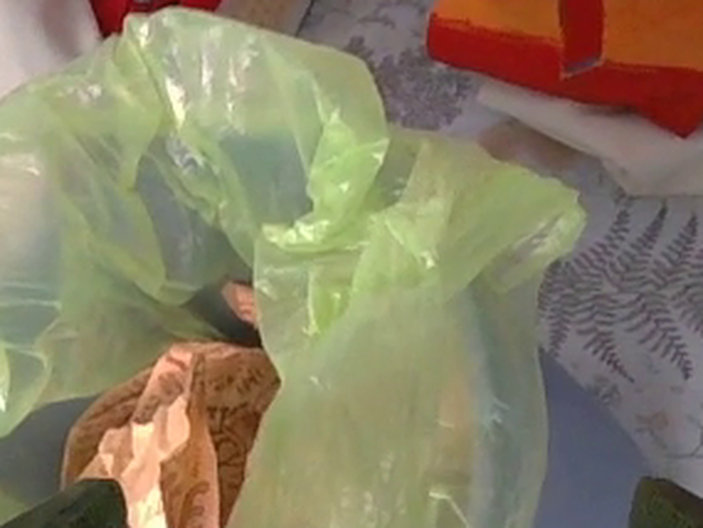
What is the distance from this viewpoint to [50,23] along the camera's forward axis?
633 millimetres

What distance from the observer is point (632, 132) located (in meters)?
0.51

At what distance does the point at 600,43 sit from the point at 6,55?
385 millimetres

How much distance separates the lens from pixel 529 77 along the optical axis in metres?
0.56

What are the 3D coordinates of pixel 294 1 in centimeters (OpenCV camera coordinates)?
(-4.0, -18.5, 71.1)

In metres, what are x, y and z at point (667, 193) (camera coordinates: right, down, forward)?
(0.169, -0.037, 0.515)

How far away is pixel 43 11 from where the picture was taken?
63.0 cm

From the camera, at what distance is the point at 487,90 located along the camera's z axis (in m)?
0.60

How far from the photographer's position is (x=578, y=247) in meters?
0.54

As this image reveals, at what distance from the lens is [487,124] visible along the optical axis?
0.61m

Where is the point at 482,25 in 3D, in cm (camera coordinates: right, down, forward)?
(7.6, -13.7, 57.6)

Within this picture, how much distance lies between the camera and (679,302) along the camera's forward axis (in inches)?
19.67

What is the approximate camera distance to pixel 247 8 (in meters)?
0.67
